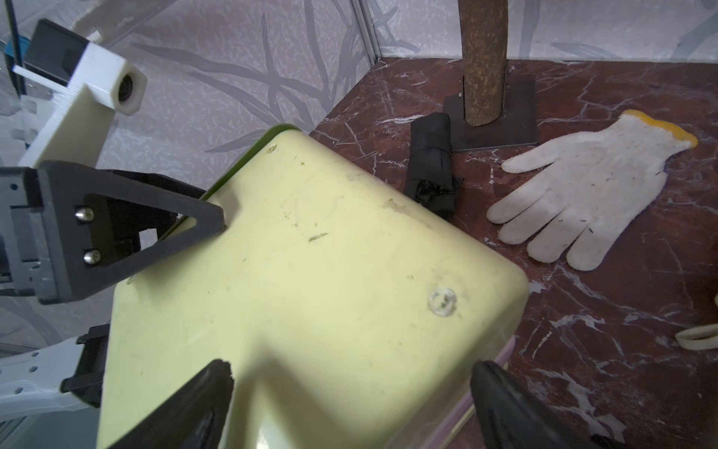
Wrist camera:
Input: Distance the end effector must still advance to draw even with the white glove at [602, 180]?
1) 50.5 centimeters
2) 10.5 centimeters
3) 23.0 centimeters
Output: 3) 23.0 centimeters
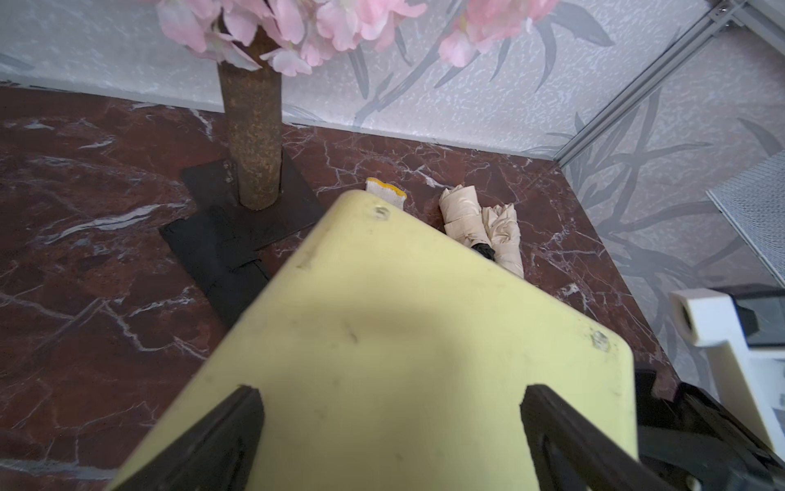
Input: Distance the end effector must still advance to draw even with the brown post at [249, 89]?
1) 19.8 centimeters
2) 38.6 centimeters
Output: 1) 19.8 centimeters
